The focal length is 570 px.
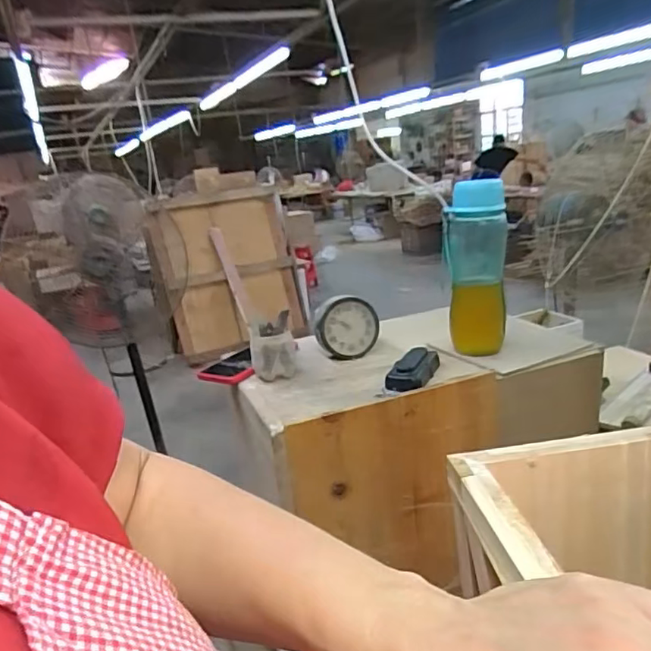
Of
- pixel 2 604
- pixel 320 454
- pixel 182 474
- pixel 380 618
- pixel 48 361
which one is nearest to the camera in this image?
pixel 2 604

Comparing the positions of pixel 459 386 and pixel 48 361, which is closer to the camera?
pixel 48 361

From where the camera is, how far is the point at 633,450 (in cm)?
34.6

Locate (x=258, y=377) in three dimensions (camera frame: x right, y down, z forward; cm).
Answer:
(-9.2, 7.6, 79.0)

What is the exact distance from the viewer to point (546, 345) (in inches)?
30.89

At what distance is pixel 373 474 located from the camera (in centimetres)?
69.1

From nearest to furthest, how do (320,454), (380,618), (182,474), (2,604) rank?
1. (2,604)
2. (380,618)
3. (182,474)
4. (320,454)

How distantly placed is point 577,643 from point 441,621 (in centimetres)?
4.9

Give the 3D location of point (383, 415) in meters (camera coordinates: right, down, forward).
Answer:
(0.069, 0.108, 0.653)

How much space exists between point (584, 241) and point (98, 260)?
55.50 inches

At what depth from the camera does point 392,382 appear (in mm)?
707

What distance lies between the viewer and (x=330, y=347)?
0.848 metres

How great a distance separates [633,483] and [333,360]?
537 mm

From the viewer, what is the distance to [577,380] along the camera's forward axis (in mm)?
737

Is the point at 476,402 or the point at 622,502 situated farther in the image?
the point at 476,402

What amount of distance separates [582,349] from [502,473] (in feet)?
1.596

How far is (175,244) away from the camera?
9.402ft

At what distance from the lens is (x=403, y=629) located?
0.204m

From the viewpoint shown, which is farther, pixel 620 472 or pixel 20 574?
pixel 620 472

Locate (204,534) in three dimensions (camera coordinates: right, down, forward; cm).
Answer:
(-6.5, 11.3, 29.4)

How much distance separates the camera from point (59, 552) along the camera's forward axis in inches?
7.52

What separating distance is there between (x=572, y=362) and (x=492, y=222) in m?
0.214

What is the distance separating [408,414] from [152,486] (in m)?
0.395
